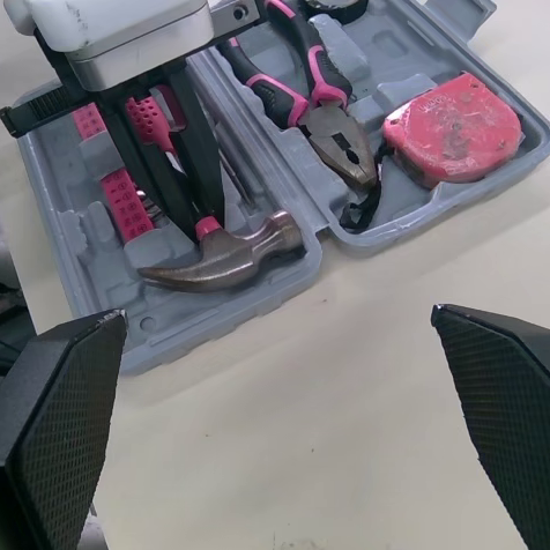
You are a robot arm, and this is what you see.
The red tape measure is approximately 2.3 inches in width.
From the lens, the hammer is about 8.6 inches away.
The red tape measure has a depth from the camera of 8.9 inches.
